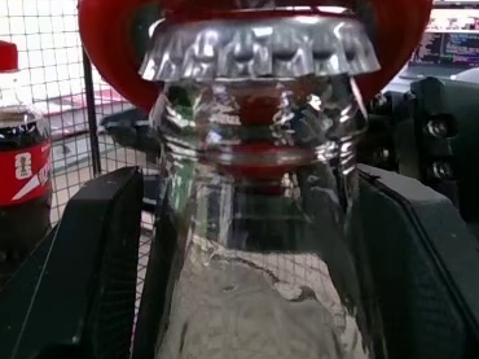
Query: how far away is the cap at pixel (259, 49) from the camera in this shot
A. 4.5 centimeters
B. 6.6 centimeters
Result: B. 6.6 centimeters
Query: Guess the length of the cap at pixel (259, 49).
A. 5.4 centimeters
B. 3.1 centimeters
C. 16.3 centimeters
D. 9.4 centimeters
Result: B. 3.1 centimeters
